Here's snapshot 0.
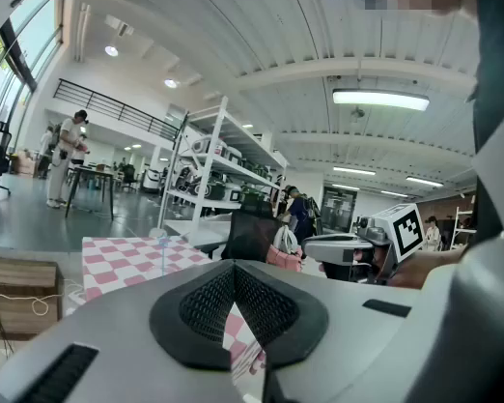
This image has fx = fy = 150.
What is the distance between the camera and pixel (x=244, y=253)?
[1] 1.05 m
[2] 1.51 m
2
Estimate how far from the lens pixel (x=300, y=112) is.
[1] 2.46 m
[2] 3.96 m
1
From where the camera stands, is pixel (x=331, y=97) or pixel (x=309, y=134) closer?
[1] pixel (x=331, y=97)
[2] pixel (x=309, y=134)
1
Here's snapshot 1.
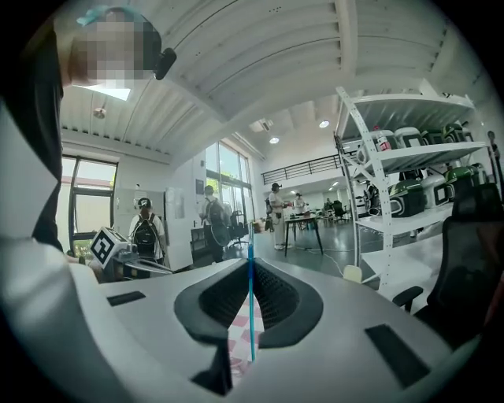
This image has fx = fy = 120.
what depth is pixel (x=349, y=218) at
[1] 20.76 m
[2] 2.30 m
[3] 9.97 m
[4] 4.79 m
4
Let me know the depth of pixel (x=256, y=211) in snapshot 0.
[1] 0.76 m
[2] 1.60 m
2
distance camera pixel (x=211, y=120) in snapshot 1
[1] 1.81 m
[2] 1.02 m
1
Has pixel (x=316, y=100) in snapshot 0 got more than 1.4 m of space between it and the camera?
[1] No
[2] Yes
2
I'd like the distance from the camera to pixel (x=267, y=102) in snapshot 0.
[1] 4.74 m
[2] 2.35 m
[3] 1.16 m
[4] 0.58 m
2
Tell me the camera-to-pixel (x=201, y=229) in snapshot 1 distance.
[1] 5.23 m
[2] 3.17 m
2
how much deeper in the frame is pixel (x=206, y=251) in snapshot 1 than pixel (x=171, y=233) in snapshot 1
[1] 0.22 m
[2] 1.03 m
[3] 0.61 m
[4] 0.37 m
2
